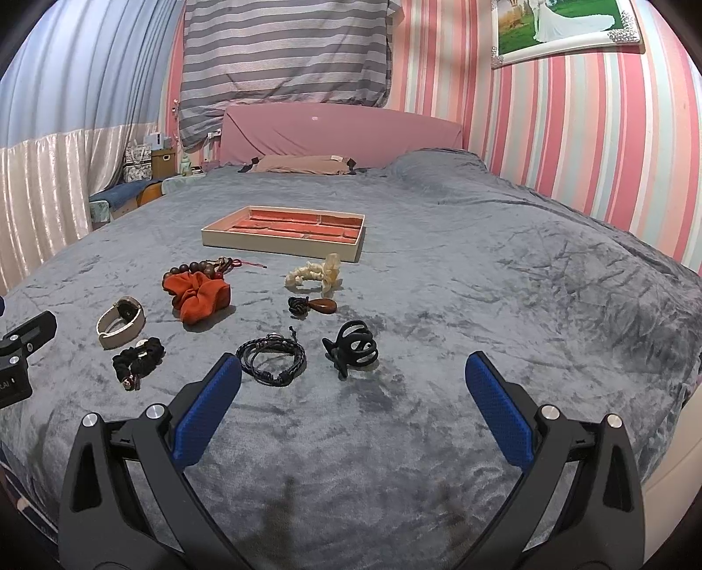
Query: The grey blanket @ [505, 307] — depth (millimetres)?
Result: 398 mm
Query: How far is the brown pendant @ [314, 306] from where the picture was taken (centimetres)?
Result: 35.6 cm
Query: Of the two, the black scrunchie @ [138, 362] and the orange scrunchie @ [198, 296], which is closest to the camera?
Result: the black scrunchie
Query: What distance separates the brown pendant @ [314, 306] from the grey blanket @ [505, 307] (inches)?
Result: 12.1 in
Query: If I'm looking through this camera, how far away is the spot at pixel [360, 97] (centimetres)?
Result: 183.2 cm
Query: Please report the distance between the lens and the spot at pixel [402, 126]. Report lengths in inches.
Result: 75.3 in
